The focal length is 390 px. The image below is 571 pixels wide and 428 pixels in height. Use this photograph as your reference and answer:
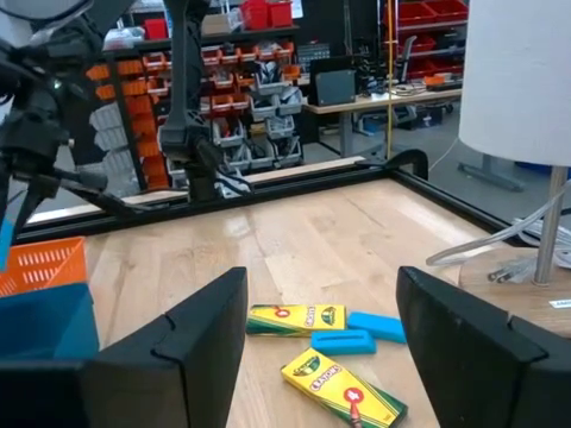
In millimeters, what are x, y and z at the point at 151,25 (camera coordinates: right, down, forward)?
(-822, -1159, 2357)

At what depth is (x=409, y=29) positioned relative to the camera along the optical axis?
13.830ft

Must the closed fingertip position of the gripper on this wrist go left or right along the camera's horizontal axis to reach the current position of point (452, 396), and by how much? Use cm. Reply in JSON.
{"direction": "right", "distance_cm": 2.4}

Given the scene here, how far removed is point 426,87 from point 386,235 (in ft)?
7.89

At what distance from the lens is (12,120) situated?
1.329 feet

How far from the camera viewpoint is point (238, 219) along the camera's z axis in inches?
26.01

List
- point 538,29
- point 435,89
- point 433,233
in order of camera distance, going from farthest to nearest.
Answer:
1. point 435,89
2. point 433,233
3. point 538,29

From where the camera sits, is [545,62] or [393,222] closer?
[545,62]

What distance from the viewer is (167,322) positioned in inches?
2.79

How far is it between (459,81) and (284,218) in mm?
2549

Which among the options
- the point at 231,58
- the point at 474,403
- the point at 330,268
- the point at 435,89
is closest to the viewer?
the point at 474,403

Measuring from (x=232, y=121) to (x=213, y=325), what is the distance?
2414 millimetres

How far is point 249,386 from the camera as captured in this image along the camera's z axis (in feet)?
1.06

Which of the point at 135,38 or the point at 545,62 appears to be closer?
the point at 545,62

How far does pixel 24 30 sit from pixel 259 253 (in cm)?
40.3

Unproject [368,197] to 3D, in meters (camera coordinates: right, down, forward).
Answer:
(0.148, -0.029, 0.692)

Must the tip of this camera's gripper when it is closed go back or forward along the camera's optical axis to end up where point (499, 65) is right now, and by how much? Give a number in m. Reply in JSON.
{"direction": "forward", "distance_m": 0.155}

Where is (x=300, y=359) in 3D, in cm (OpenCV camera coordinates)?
(1.3, 12.6, 33.3)

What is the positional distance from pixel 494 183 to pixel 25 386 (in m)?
3.33

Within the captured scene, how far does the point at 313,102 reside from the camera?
2420 millimetres

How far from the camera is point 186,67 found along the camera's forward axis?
63.4cm

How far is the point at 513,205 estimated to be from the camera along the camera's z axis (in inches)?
101.00

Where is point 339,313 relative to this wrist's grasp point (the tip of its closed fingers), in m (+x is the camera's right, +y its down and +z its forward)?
(0.044, 0.081, 0.277)

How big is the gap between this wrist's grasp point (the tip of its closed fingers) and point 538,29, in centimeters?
23.1

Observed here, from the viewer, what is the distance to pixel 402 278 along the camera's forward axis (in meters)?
0.10

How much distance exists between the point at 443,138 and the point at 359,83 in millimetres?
1656

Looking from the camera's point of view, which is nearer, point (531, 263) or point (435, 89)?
point (531, 263)
